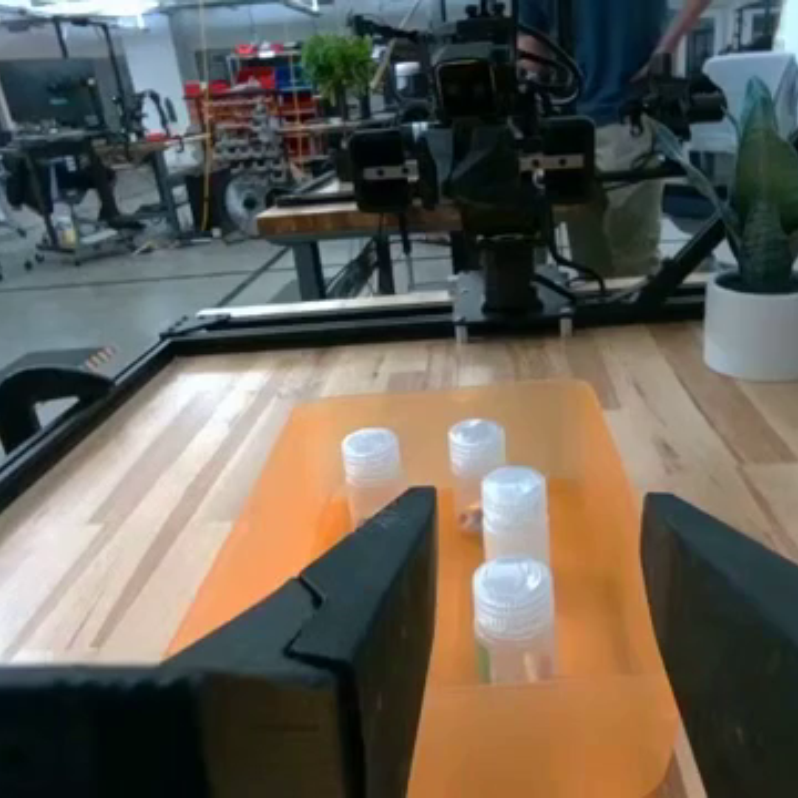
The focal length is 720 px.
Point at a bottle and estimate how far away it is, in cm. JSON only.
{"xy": [475, 435], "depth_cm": 40.4}
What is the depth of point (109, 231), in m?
4.773
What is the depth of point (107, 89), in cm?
441.6
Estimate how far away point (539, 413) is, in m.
0.472
